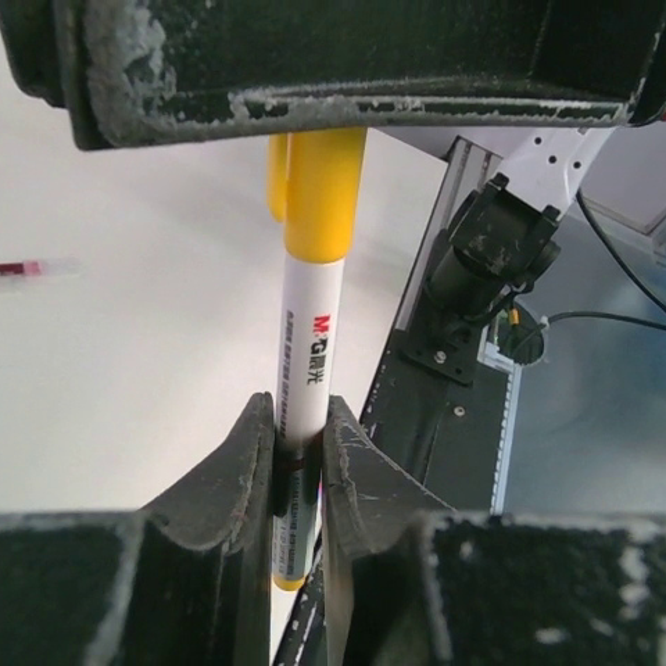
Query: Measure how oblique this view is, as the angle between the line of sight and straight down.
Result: About 42°.
